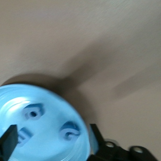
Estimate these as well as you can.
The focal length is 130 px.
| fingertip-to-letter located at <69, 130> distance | 4.0 cm |
